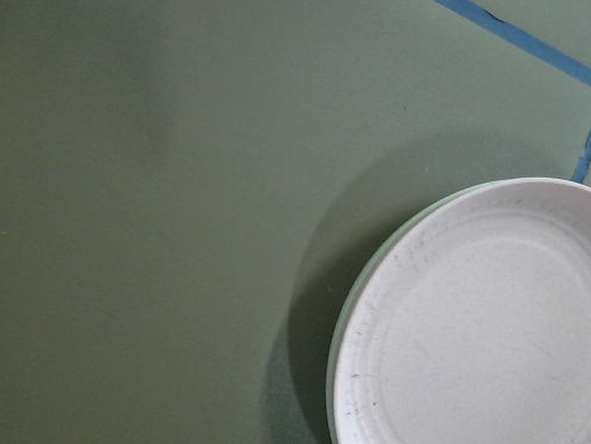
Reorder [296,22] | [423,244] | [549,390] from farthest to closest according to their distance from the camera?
1. [549,390]
2. [423,244]
3. [296,22]

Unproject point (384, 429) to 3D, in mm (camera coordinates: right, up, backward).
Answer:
(53, -123, -332)

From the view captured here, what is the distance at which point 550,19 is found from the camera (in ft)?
1.138

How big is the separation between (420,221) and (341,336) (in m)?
0.074

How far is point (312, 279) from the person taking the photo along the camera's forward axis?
31.8cm

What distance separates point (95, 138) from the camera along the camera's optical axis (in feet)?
0.900

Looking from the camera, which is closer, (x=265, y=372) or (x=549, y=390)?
(x=265, y=372)

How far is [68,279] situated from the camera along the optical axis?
278 mm

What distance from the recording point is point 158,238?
0.289 meters

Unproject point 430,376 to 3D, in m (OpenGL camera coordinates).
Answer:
(0.082, -0.093, -0.338)

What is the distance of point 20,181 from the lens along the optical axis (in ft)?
0.874

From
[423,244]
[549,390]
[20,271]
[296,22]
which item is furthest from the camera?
[549,390]

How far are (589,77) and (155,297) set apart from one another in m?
0.299

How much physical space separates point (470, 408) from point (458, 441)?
2.2cm

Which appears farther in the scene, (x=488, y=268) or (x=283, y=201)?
(x=488, y=268)

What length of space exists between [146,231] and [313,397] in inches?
5.43

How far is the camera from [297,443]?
1.074 feet

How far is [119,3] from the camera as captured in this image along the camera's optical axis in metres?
0.271

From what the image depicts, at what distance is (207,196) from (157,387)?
0.107 meters

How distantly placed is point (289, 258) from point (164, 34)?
0.441 ft

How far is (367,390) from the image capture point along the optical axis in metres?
0.324

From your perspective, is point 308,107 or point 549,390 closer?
point 308,107

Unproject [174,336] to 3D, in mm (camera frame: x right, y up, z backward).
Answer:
(-65, -62, -298)
